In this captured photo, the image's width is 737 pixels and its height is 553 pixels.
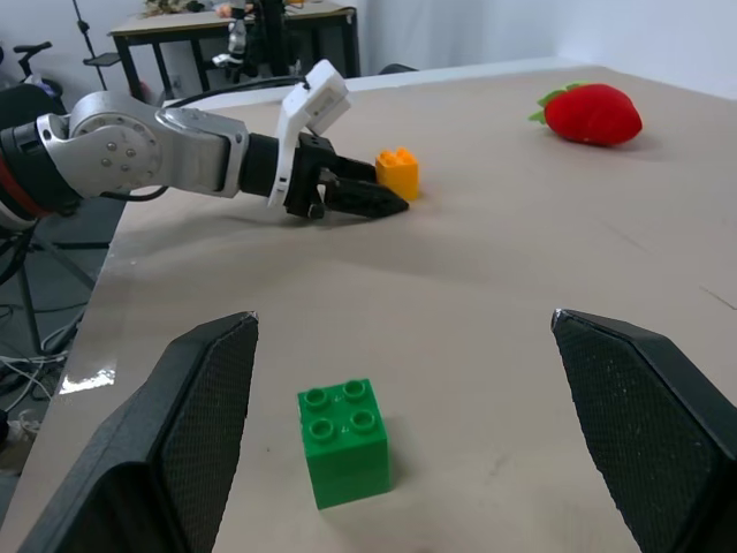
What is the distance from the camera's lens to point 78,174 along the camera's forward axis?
0.982 feet

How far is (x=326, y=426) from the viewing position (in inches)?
6.78

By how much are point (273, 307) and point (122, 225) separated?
204 millimetres

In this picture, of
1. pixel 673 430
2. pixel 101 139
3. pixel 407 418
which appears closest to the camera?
pixel 673 430

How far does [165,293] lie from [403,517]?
0.723ft

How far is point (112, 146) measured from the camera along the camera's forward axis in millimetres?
297

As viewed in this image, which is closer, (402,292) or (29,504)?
(29,504)

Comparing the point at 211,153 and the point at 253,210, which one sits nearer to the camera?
the point at 211,153

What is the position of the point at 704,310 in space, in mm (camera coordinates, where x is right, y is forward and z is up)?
(199, 264, -21)

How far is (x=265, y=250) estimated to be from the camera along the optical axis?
349mm

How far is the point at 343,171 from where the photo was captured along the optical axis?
0.381 metres

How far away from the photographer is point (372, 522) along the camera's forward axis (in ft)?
0.572

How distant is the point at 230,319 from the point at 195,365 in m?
0.019

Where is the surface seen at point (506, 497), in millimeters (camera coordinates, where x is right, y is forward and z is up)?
(56, 178, -88)

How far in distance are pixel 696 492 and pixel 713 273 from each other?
0.298m

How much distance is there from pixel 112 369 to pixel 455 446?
19.2 cm

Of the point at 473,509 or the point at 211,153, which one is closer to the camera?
the point at 473,509

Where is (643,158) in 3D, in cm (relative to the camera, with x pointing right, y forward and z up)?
(28.6, 46.5, 11.9)

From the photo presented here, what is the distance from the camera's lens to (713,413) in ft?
0.203

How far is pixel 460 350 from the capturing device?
24.7 cm

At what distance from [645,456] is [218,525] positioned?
2.75 inches

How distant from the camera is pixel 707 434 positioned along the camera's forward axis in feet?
0.196

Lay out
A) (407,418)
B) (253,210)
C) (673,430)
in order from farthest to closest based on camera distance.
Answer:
(253,210), (407,418), (673,430)
